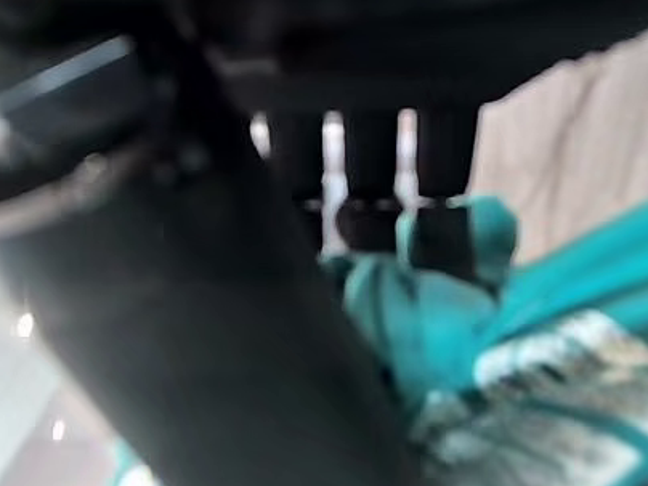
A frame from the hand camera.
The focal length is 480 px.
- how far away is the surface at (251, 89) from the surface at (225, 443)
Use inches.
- 2.0 inches
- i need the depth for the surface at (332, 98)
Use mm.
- 78 millimetres
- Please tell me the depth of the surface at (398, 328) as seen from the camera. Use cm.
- 9.3 centimetres
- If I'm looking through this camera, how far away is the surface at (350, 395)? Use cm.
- 6.7 centimetres
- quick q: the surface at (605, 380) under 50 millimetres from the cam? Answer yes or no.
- no
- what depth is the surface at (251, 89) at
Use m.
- 0.073 metres
